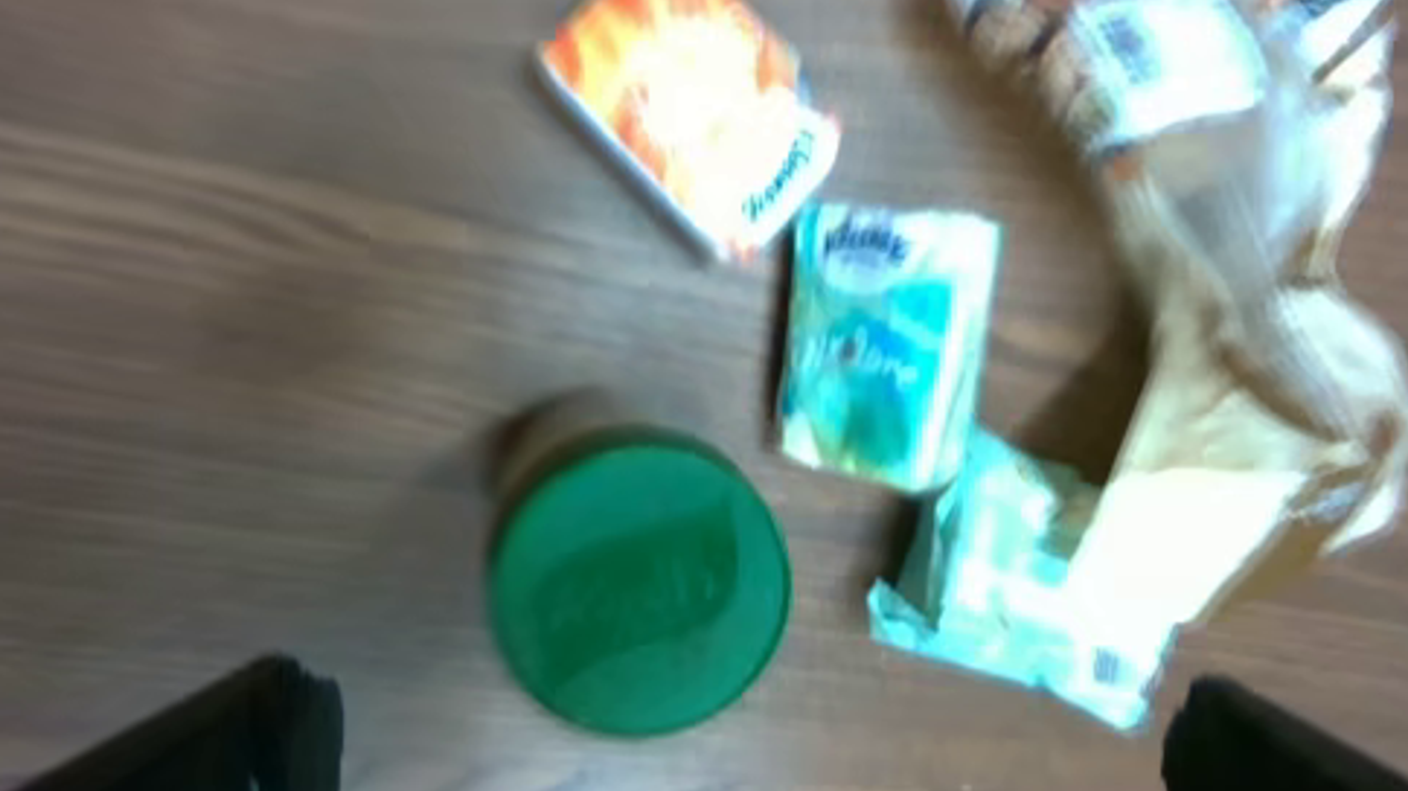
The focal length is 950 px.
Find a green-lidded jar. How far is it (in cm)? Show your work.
Location: (641, 580)
Opposite edges: (561, 713), (694, 438)
Span in the image = √((694 − 561)² + (713 − 438)²) = 305 px
Actual span ≈ 6.5 cm
Distance from the camera = focal length × actual span ÷ span in the image = 950 × 6.5 ÷ 305 = 20.2 cm
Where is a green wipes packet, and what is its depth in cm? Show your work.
Location: (894, 266)
Opposite edges: (876, 478), (899, 214)
Span in the image = √((899 − 876)² + (478 − 214)²) = 265 px
Actual span ≈ 7.1 cm
Distance from the camera = focal length × actual span ÷ span in the image = 950 × 7.1 ÷ 265 = 25.5 cm
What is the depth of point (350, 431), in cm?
26.6
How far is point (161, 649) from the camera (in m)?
0.262
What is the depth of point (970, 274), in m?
0.249
